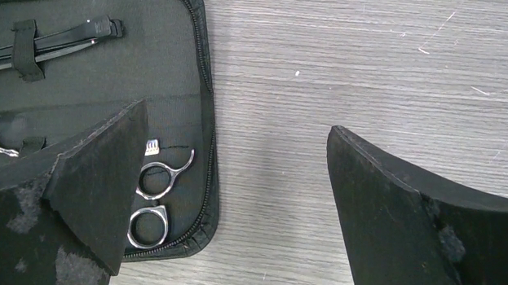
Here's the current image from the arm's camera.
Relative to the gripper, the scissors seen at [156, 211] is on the left.
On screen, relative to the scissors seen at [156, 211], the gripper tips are higher.
